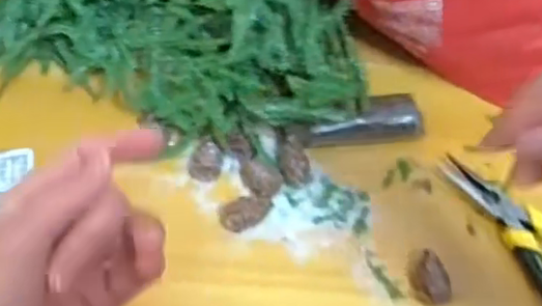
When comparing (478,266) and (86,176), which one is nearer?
(86,176)

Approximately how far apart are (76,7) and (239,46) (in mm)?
136

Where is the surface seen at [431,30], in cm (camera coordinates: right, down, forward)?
(12.0, -9.4, 50.5)

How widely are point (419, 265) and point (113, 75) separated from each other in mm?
265

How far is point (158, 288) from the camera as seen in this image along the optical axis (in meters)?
0.500

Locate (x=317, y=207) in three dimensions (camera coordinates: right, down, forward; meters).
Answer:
(0.032, 0.039, 0.494)

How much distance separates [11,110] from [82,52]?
81 millimetres

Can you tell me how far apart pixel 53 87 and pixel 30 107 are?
2.6 centimetres

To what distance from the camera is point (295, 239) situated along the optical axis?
48.5cm

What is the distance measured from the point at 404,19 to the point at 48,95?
0.973 ft

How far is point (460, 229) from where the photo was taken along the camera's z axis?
502 millimetres

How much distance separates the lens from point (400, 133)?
0.519 metres

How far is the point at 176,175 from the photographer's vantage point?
51.1 centimetres

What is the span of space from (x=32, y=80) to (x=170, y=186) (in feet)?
0.501

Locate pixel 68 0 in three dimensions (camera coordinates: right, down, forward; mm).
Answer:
(-156, -117, 477)

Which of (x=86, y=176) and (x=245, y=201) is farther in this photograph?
(x=245, y=201)

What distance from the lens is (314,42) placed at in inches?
18.96

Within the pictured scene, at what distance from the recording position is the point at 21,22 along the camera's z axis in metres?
0.500

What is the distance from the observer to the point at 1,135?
0.507 metres

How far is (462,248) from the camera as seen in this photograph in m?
0.497
